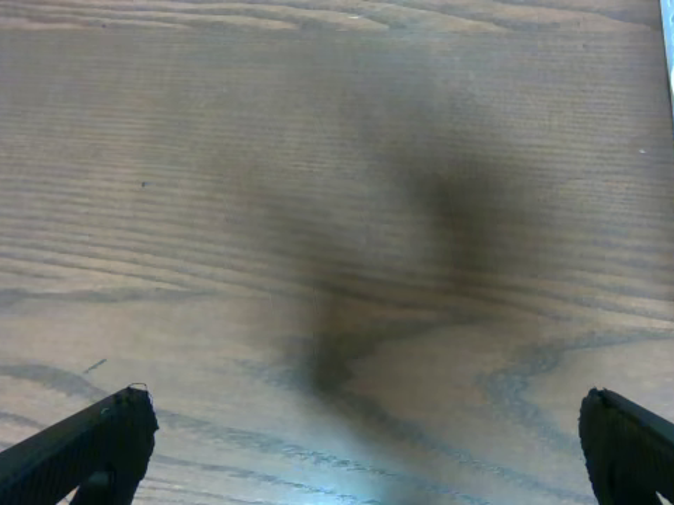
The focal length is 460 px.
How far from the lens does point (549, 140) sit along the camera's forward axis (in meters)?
0.251

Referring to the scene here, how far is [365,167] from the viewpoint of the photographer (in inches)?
10.34

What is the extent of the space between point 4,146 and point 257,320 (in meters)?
0.213

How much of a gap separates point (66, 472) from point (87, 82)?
0.309 meters

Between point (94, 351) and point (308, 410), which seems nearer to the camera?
point (308, 410)

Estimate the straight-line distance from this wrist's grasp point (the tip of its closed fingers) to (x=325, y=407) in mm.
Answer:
139

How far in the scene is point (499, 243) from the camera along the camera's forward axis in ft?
0.780

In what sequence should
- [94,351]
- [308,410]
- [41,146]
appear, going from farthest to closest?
[41,146]
[94,351]
[308,410]

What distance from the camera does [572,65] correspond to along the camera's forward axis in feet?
0.862

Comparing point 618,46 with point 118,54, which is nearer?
point 618,46

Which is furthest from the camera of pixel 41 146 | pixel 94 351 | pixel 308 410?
pixel 41 146

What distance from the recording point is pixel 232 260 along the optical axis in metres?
0.258

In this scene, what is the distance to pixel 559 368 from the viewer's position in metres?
0.215

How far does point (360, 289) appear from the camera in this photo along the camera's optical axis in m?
0.242

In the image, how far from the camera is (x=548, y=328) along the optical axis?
0.725 feet

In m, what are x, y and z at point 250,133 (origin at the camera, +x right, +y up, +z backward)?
(-0.052, 0.072, -0.282)

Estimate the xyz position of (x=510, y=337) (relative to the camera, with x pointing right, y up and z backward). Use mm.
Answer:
(87, -42, -223)

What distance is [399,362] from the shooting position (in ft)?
0.747

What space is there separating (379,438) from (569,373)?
0.097 meters

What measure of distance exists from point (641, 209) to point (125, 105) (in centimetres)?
31.5

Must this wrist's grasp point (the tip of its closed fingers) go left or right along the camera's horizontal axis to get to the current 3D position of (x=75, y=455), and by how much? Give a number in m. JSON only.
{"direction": "left", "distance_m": 0.047}

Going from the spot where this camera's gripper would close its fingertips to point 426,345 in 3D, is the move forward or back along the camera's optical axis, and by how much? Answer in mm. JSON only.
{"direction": "forward", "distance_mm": 133}

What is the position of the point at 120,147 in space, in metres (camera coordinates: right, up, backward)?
(-0.136, 0.066, -0.293)

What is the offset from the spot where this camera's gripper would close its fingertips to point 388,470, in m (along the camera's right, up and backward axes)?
(0.020, -0.069, -0.118)

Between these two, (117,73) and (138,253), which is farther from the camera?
(117,73)

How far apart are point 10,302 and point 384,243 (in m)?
0.218

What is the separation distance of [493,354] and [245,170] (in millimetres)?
173
